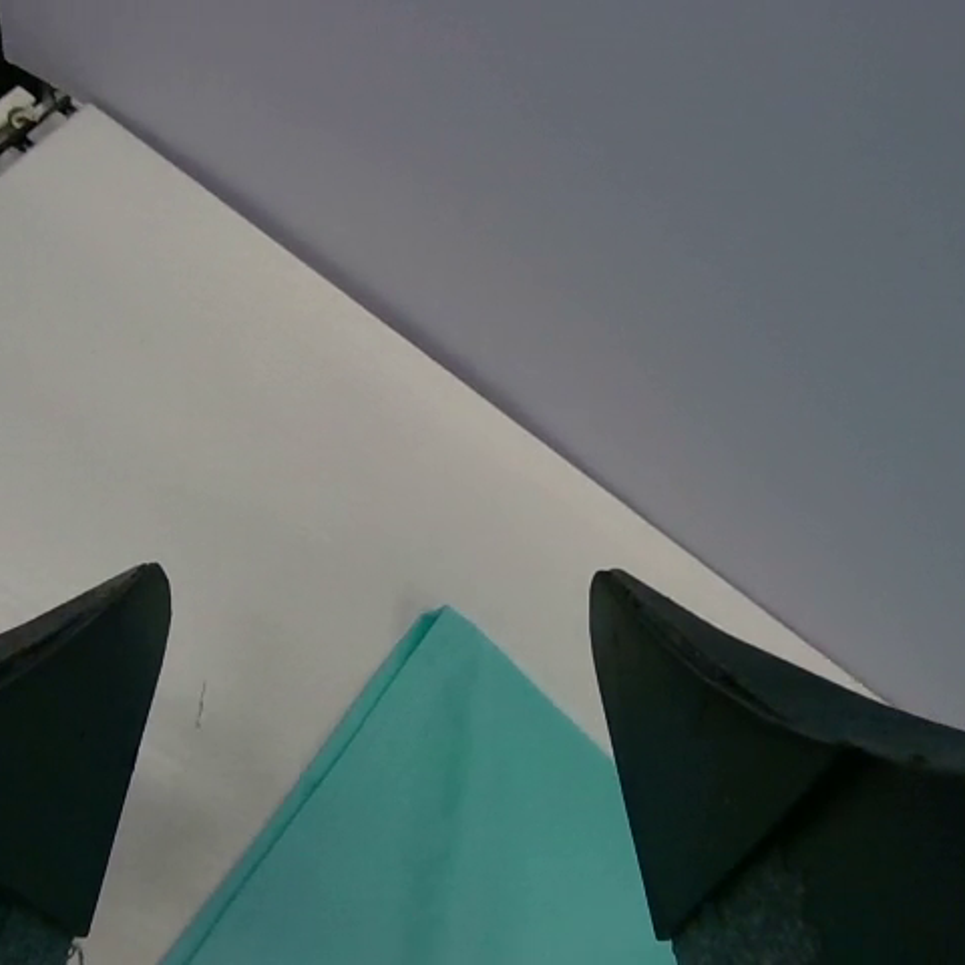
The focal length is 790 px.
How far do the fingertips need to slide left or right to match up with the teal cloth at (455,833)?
2.4 cm right
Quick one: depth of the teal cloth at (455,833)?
31.6 cm
